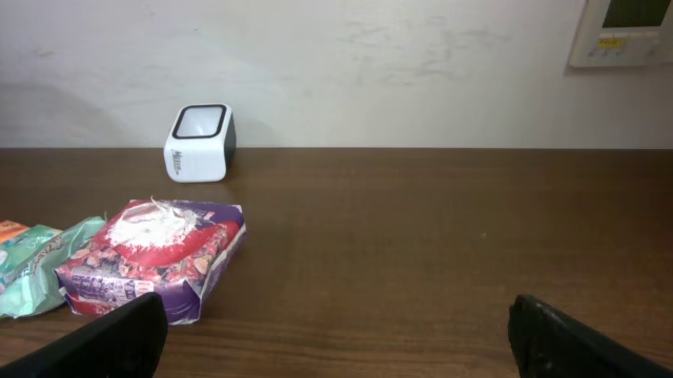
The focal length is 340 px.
(1) What forward distance along the gripper's pointing direction separates the fingertips from the pale green packet seen at (32, 295)? Use a full sentence.
Solution: In the pointing direction, the distance still to close between the jaws and the pale green packet seen at (32, 295) is 5.7 inches.
(2) Tell me the sideways offset of the pale green packet seen at (32, 295) relative to the end effector. Use a full sentence.
Solution: The lateral offset of the pale green packet seen at (32, 295) from the gripper fingertips is 10.0 inches to the left.
